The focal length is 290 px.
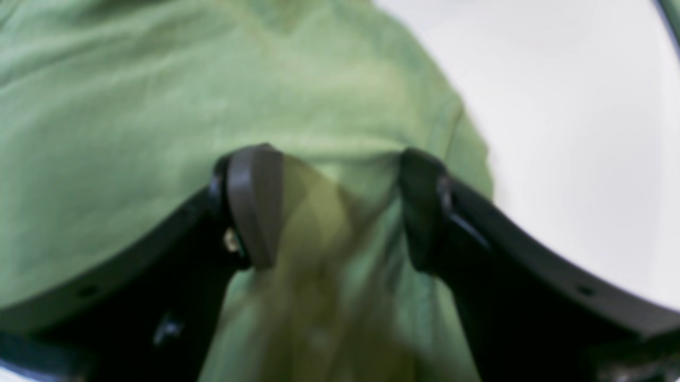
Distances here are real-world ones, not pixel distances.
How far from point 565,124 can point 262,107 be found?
4.81 inches

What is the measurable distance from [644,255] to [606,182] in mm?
29

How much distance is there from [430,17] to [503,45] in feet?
0.111

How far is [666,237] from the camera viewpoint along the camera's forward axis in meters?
0.106

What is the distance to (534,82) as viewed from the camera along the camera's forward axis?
12.1cm

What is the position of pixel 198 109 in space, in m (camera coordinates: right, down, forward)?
(-0.057, -0.033, 0.117)

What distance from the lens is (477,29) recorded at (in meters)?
0.127

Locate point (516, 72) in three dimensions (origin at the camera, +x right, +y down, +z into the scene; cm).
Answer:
(7.4, -5.0, 12.2)

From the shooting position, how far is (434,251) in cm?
8.8

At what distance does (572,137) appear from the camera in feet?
0.378

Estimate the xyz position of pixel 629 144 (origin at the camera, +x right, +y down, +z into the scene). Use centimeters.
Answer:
(11.4, -1.9, 11.4)

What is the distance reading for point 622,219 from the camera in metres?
0.108

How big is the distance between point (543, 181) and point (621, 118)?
0.143 feet

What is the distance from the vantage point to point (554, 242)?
107 millimetres

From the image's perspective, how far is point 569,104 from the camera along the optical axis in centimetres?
11.8

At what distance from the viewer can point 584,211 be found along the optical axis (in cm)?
10.9

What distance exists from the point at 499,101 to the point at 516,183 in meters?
0.035
